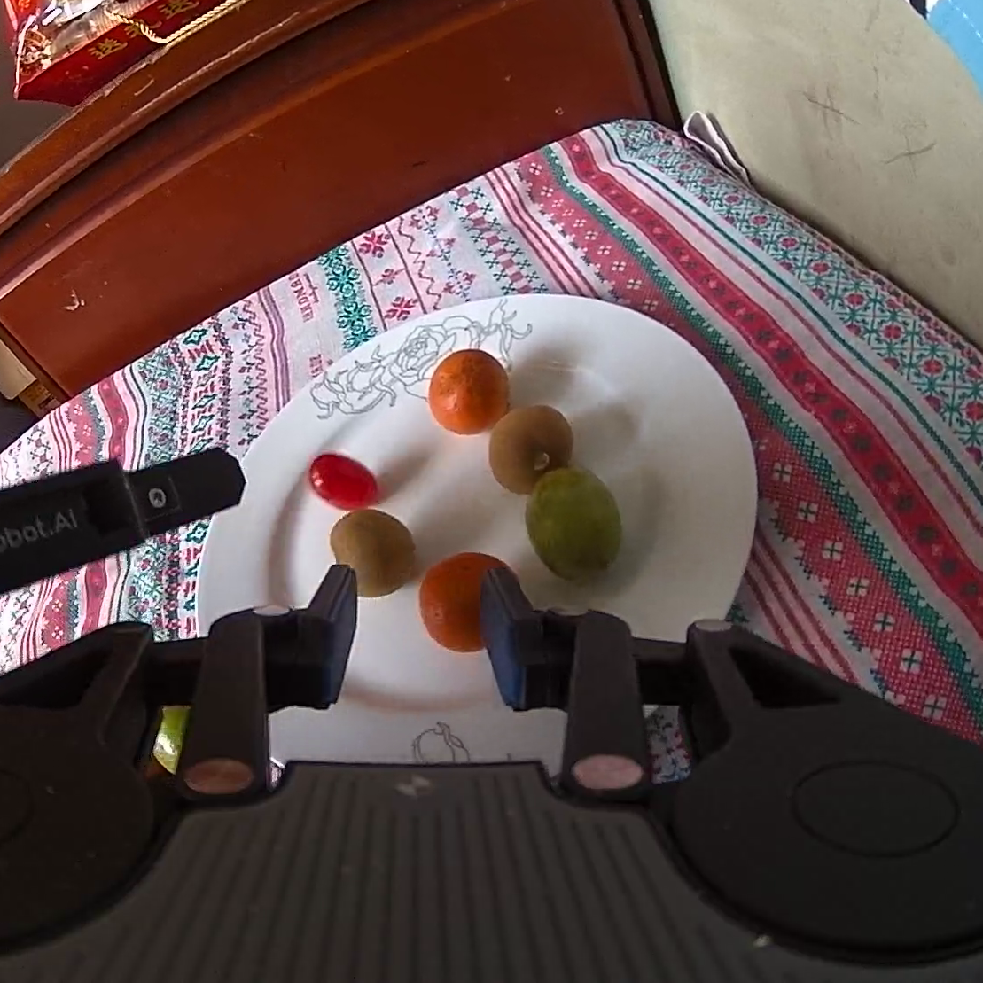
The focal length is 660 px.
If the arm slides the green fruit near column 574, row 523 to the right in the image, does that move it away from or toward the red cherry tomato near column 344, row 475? away from
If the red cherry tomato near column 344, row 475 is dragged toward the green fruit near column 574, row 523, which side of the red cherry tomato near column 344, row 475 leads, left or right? right
